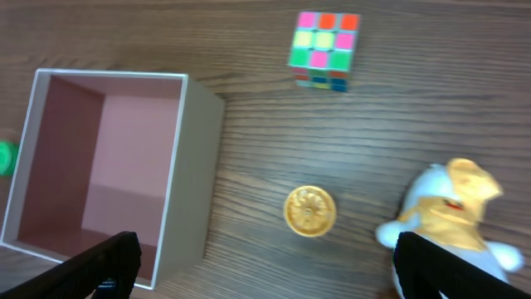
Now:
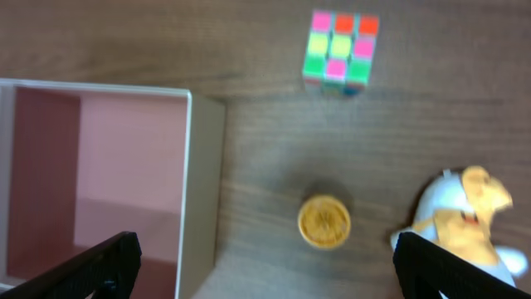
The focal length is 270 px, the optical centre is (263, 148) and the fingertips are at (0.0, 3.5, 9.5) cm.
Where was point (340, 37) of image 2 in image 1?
[323, 33]
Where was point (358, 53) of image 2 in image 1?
[339, 45]
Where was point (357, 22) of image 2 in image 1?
[339, 18]
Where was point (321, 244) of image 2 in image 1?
[306, 233]
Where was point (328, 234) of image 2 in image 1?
[313, 223]
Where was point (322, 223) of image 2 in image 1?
[307, 212]
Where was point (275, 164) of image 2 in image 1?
[267, 155]
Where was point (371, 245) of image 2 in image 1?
[358, 238]
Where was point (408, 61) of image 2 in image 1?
[395, 59]
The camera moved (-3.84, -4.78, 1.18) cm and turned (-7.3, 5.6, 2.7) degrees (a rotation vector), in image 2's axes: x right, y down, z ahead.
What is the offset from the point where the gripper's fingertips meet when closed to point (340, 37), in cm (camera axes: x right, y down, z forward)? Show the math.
Same point in image 1: (323, 33)
Lens distortion: small
Corrected for the turn = (323, 33) rotated by (7.3, -5.6, -2.7) degrees = (292, -10)
Shift in x = 292 − 340 = -48 px
Pixels from centre = 292 − 263 = 29 px
Depth = (focal length × move right − pixels from centre × move ahead) ÷ shift = (270 × (-3.84) − 29 × 1.18) ÷ (-48) = (-1036.8 − 34.22) ÷ (-48) = -1071.02 ÷ (-48) = 22.3 cm
Right of the camera = (x − centre x) × depth ÷ focal length = (340 − 263) × 22.3 ÷ 270 = 6.4 cm
Down from the camera = (y − centre y) × depth ÷ focal length = (37 − 148) × 22.3 ÷ 270 = -9.2 cm
Offset = (right, down, depth) − fingertips = (6.4, -9.2, 22.3) − (0.0, 3.5, 9.5) = (6.4, -12.7, 12.8) cm
If I closed now, would that point be between the fingertips? no
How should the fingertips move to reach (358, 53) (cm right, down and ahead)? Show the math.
Same point in image 1: (339, 45)
Lens distortion: small
Corrected for the turn = (339, 45) rotated by (7.3, -5.6, -2.7) degrees = (309, 3)
Shift in y = 3 − 53 = -50 px
Pixels from centre = 3 − 148 = -145 px
Depth = (focal length × move down − pixels from centre × move ahead) ÷ shift = (270 × (-4.78) − (-145) × 1.18) ÷ (-50) = (-1290.6 − (-171.1)) ÷ (-50) = -1119.5 ÷ (-50) = 22.4 cm
Right of the camera = (x − centre x) × depth ÷ focal length = (358 − 263) × 22.4 ÷ 270 = 7.9 cm
Down from the camera = (y − centre y) × depth ÷ focal length = (53 − 148) × 22.4 ÷ 270 = -7.9 cm
Offset = (right, down, depth) − fingertips = (7.9, -7.9, 22.4) − (0.0, 3.5, 9.5) = (7.9, -11.4, 12.9) cm
If I closed now, would that point be between the fingertips? no
